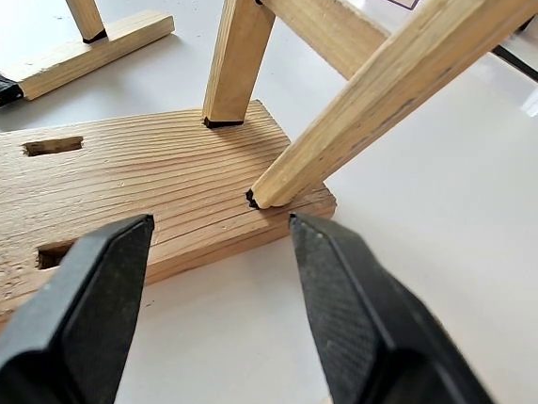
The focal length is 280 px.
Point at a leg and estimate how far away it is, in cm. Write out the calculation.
Position in the image: (246, 22)
Endpoints: (217, 40), (263, 50)
Size in pixels = √((263 - 217)² + (50 - 40)²) = 47 px
Physical size ≈ 3.2 cm
Depth = focal length · physical size / size in pixels = 280 · 3.2 / 47 = 19.1 cm
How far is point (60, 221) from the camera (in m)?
0.152
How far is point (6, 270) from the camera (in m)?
0.132
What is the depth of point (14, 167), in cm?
16.6
